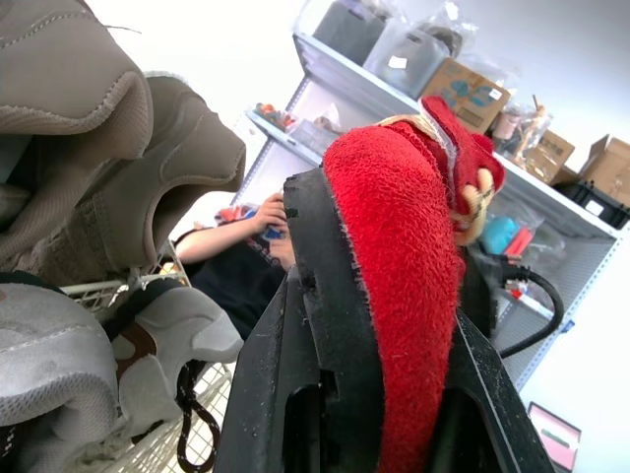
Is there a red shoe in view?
Yes
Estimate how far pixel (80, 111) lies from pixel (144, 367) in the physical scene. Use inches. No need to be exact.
5
